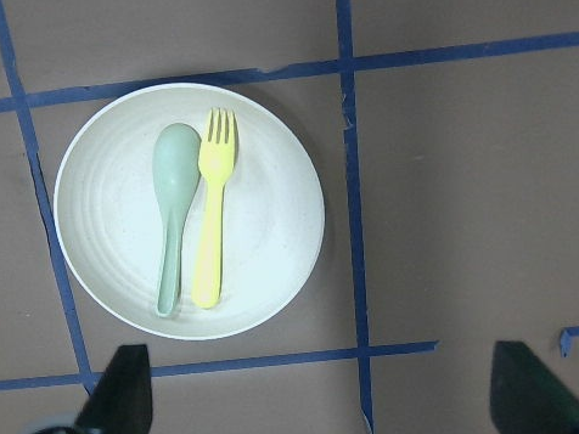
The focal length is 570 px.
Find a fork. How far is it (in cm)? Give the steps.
Position in the image: (212, 221)
Endpoints: (200, 306), (223, 109)
Span in the image = sqrt((223 - 200)^2 + (306 - 109)^2) = 198 px
Actual span ≈ 15.7 cm
Distance = focal length * actual span / span in the image = 570 * 15.7 / 198 = 45.2 cm
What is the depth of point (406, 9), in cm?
39.9
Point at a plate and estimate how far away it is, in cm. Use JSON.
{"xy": [271, 238], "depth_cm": 44.9}
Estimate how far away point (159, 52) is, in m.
0.409
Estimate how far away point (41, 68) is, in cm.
41.1
